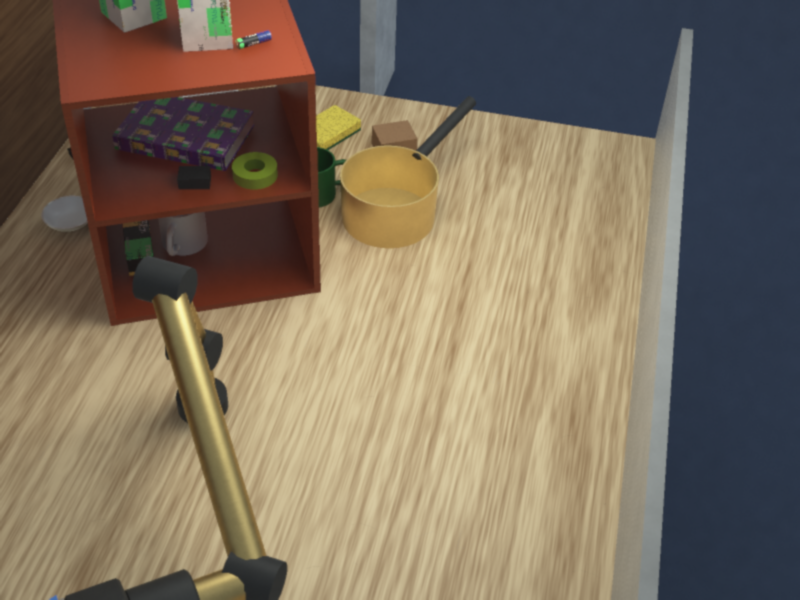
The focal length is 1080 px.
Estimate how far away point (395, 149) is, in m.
1.918
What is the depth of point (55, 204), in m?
1.891
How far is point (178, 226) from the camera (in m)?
1.773
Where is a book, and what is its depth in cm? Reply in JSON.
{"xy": [185, 131], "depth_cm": 168.1}
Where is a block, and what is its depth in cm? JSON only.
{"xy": [194, 177], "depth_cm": 161.0}
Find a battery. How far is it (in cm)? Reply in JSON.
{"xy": [253, 39], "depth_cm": 152.3}
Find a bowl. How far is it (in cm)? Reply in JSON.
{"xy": [65, 214], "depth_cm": 189.4}
